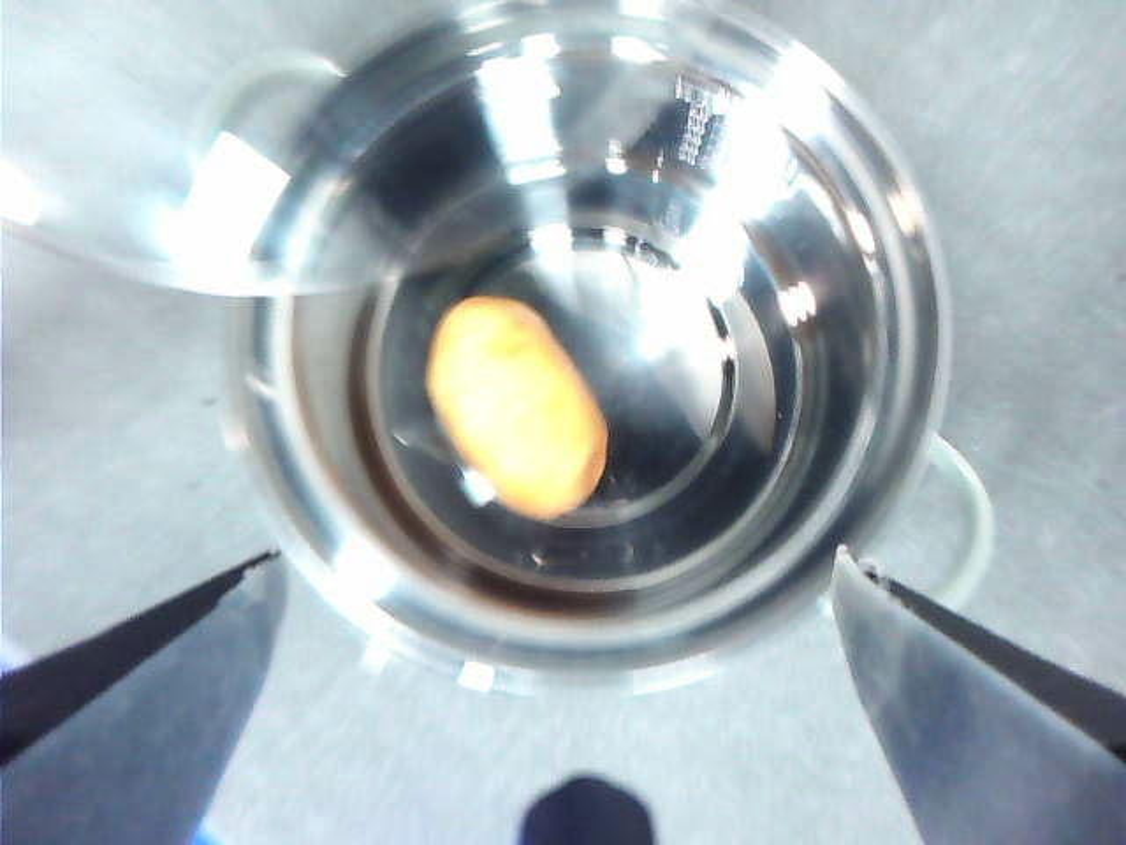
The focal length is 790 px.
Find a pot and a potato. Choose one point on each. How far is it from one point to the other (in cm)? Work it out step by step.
Pot: at (882, 423), depth ~ 26.6 cm
Potato: at (516, 430), depth ~ 28.1 cm
Offset in the image plane ~ 12.4 cm
Depth offset = 28.1 - 26.6 = 1.5 cm
Straight-line distance = sqrt(offset in the image plane**2 + depth offset**2) = sqrt(12.4**2 + 1.5**2) = 12.5 cm
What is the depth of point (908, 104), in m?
0.409
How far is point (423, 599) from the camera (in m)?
0.259
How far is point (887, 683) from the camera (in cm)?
11.3
